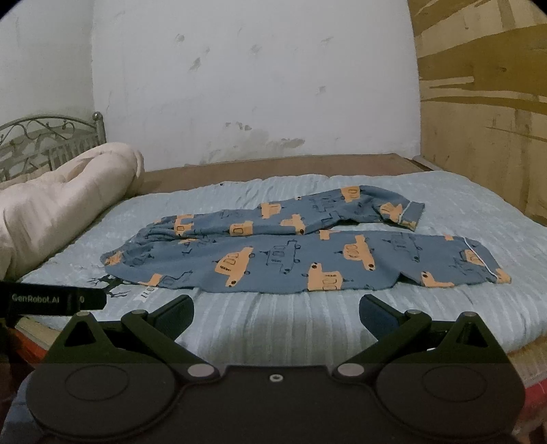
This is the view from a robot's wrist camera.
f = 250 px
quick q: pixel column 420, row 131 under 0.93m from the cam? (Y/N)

N

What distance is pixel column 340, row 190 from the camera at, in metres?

0.59m

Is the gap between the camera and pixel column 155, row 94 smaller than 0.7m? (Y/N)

N

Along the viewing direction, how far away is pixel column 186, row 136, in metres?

1.60m

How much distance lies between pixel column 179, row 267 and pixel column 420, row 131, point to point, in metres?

1.61m

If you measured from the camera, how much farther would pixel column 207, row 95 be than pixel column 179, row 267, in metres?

1.08m

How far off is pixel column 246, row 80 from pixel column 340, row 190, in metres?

1.22m

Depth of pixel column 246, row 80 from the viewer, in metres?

1.39m

